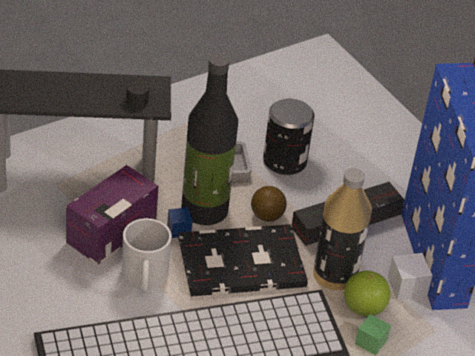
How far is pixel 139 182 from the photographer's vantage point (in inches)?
82.48

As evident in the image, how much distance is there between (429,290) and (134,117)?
0.517 meters

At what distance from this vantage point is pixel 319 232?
2131 millimetres

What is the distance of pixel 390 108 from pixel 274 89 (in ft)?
0.673

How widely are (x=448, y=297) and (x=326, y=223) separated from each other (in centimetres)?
22.1

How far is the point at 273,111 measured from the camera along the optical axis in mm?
2199

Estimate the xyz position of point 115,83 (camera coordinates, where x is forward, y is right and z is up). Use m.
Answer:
(2.123, -0.189, 0.147)

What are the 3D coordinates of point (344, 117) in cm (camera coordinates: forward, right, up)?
(237.6, 18.6, 10.5)

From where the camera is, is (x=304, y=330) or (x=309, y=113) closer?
(x=304, y=330)

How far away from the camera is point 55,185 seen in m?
2.191

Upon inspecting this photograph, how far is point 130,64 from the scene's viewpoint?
377.1cm

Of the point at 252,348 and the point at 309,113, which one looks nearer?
the point at 252,348

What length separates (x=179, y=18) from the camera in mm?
3946

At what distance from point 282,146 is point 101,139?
1.012 ft

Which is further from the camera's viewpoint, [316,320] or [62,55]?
[62,55]

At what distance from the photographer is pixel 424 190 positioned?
2076mm

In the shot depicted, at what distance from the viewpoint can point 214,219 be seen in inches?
84.58
